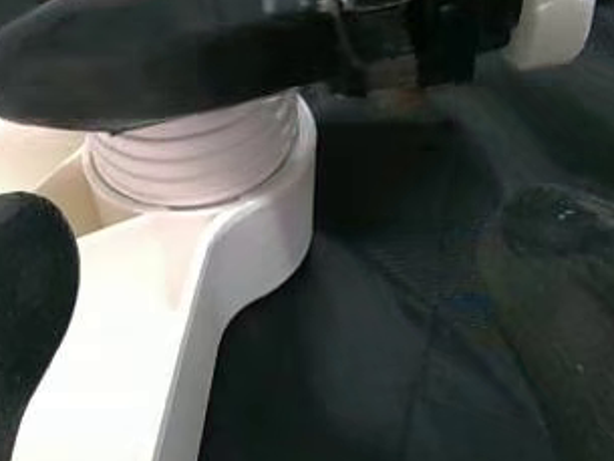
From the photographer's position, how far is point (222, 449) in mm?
167

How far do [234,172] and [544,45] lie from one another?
0.07m

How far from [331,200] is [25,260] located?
0.14 metres

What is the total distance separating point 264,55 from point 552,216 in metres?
0.06

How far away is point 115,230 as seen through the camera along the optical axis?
0.590ft

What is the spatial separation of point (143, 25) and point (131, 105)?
0.054 feet

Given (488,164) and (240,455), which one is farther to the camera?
(488,164)

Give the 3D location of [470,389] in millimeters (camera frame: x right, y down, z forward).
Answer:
(33, 32, 175)

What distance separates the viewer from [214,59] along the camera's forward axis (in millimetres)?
138

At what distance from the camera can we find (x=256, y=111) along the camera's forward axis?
16.9 centimetres

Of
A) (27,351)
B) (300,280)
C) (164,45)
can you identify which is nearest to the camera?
(27,351)

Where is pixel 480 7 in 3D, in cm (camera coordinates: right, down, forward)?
(2.9, -3.8, 14.2)

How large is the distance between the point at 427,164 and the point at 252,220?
65mm

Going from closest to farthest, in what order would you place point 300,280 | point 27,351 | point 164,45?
point 27,351 < point 164,45 < point 300,280

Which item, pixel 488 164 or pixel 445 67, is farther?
pixel 488 164

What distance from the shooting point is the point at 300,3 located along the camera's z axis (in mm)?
134

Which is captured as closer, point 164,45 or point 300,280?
point 164,45

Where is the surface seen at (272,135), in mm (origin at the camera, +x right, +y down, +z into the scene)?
(-8, -20, 176)

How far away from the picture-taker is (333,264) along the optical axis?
202 mm

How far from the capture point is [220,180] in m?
0.17

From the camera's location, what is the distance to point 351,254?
8.00 inches

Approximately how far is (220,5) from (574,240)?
0.242ft

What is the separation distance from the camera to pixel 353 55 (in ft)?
0.47
